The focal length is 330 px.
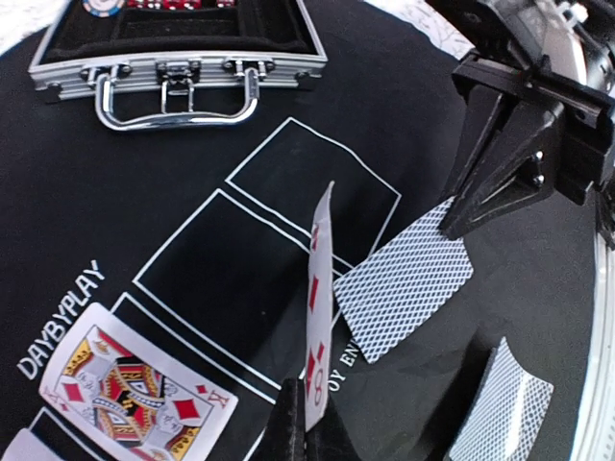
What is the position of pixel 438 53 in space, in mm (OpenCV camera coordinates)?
(159, -206, 330)

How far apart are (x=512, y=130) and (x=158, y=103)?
0.204 meters

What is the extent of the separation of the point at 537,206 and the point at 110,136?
0.365 metres

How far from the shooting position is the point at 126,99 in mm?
182

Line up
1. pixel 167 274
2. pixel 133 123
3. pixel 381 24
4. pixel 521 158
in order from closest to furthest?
pixel 521 158, pixel 167 274, pixel 133 123, pixel 381 24

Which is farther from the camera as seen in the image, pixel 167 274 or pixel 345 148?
pixel 345 148

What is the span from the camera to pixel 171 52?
17.1cm

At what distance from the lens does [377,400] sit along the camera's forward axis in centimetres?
15.6

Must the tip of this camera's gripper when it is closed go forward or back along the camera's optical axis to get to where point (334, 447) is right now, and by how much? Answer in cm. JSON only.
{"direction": "back", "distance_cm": 3.5}

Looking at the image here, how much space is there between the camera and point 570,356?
20.8 centimetres

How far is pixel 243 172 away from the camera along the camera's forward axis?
0.618ft

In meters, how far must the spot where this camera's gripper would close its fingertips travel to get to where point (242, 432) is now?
0.066

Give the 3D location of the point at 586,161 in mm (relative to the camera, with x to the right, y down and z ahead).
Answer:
(143, -33, 121)

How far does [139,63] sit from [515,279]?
0.308 m

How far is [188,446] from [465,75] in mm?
234

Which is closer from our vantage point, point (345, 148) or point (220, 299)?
point (220, 299)

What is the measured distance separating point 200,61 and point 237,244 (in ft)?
0.383

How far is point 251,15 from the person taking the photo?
0.772ft

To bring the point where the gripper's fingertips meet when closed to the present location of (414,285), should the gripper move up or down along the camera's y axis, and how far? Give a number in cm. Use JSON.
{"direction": "up", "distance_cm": 2.2}

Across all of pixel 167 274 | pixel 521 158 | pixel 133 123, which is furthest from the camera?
pixel 133 123

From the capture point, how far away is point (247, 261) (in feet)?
0.548

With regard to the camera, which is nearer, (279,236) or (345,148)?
(279,236)

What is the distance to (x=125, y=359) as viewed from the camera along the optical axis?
0.417ft

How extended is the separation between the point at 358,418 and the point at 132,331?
12.2cm

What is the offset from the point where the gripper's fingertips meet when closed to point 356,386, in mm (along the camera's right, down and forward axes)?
(27, 32, 63)

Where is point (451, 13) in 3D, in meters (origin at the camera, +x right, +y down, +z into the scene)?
(0.061, -0.088, 0.106)

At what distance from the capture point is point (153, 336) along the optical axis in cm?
13.7
